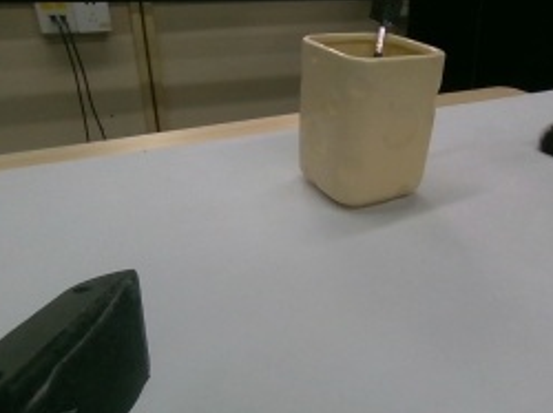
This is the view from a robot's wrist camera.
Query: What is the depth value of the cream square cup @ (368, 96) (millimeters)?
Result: about 308 mm
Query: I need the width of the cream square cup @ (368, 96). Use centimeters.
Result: about 10 cm
